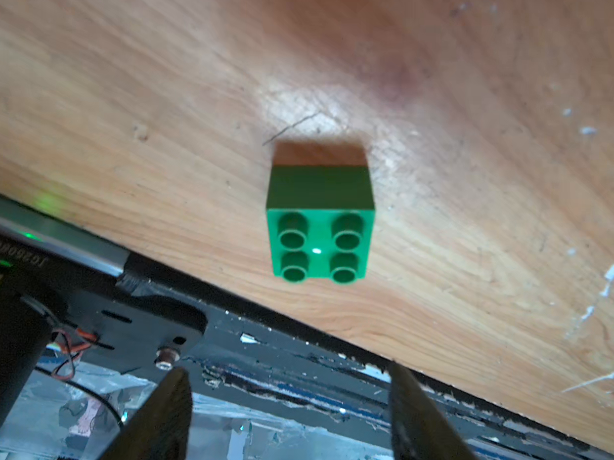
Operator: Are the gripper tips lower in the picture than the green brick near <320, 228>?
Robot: Yes.
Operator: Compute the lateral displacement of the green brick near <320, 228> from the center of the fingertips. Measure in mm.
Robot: Right: 11 mm.
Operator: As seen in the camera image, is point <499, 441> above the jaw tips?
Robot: No.
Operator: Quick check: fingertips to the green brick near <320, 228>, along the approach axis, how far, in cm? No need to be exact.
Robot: 2 cm.
